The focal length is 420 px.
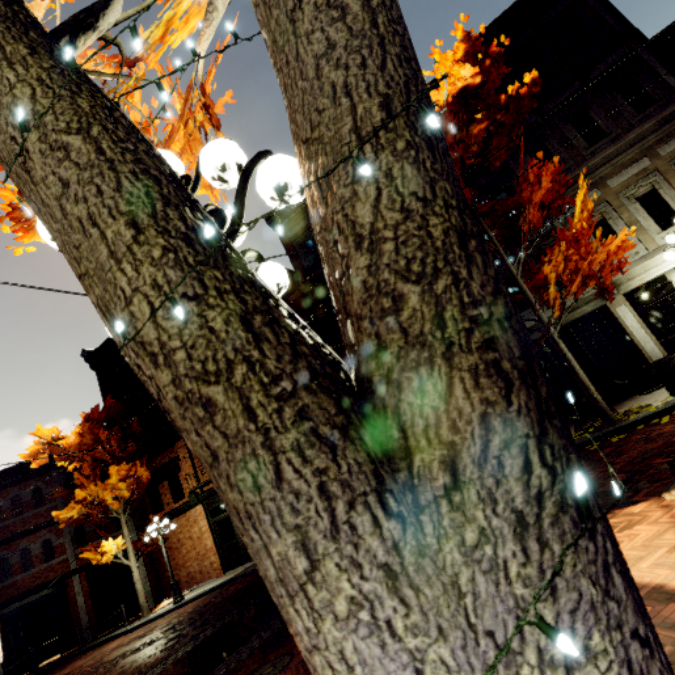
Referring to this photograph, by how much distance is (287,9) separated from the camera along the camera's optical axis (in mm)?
987

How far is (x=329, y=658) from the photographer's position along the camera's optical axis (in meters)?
0.62

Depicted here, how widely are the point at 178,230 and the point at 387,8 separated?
2.30ft

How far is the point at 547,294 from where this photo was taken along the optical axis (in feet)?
33.8

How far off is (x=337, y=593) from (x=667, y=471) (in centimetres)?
727

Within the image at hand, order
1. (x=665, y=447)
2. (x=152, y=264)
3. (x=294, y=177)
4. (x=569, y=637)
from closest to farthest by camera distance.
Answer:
(x=569, y=637)
(x=152, y=264)
(x=294, y=177)
(x=665, y=447)

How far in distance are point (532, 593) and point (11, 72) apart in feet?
5.06

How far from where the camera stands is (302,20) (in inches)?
37.9

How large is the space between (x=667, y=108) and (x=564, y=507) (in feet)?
59.0

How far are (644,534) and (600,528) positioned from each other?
510 centimetres

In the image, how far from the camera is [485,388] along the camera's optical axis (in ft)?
2.17

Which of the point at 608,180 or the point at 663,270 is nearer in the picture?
the point at 663,270

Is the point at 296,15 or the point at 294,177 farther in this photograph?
the point at 294,177

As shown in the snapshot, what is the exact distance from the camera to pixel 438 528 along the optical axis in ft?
2.06

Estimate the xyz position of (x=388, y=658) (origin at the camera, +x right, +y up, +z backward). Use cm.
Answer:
(7, -42, -57)

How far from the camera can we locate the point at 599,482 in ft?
23.0

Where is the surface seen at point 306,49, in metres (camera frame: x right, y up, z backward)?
(-0.07, 0.67, -0.95)

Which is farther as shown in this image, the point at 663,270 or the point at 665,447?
the point at 663,270

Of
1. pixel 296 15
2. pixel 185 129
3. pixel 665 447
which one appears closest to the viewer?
pixel 296 15

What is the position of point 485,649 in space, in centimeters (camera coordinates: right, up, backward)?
(19, -40, -56)

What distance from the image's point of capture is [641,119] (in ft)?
45.5

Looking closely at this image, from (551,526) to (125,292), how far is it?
83 centimetres

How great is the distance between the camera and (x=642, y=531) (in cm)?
458
